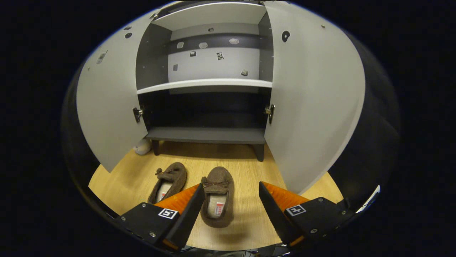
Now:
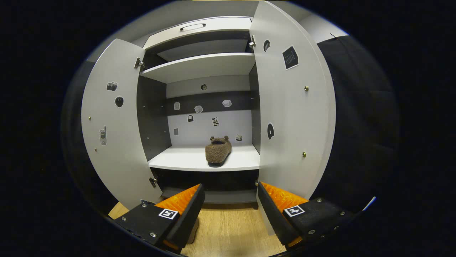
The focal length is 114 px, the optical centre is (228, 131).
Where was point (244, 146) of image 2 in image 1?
[250, 79]
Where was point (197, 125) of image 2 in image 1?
[200, 59]
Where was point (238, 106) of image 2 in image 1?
[246, 45]
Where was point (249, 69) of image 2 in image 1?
[259, 19]
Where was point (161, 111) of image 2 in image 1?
[163, 51]
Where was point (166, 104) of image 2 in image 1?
[169, 45]
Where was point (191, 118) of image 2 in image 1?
[193, 53]
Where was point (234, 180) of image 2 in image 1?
[235, 119]
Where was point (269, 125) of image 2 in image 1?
[280, 35]
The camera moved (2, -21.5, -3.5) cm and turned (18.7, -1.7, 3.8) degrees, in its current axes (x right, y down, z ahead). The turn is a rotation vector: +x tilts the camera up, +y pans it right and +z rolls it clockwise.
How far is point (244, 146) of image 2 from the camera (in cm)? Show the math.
Match in image 1: (250, 79)
Lens distortion: too large to triangulate
Estimated depth ≈ 63.5 cm
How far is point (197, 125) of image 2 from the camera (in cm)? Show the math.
Match in image 1: (200, 59)
Lens distortion: too large to triangulate
Estimated depth ≈ 67.2 cm
